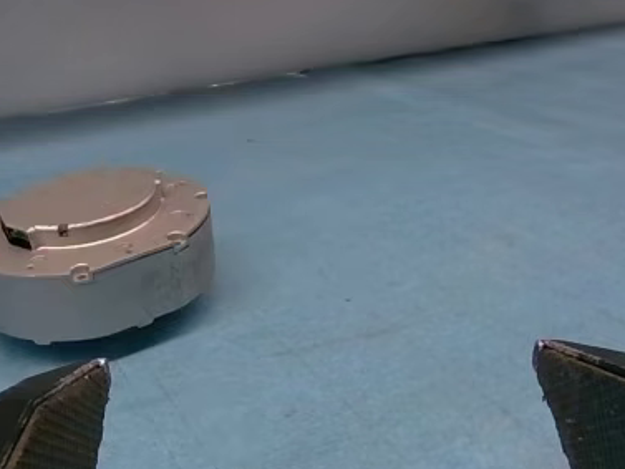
Find the real distance, not the image one, between the surface at 103,345 and the surface at 609,151. A rough figure will do. Spell it out.

thirteen inches

Is the surface at 576,128 farther from the camera than the surface at 421,221? Yes or no?

yes

What's the camera depth reading for the surface at 226,454? A rough figure will do. Spell it out.

seven inches

Q: distance between the surface at 226,454 and the surface at 421,221? A rough figure will do. Spell it out.

seven inches

depth of the surface at 609,151 relative to the surface at 103,345, how much more
A rough figure will do. Spell it out.

seven inches

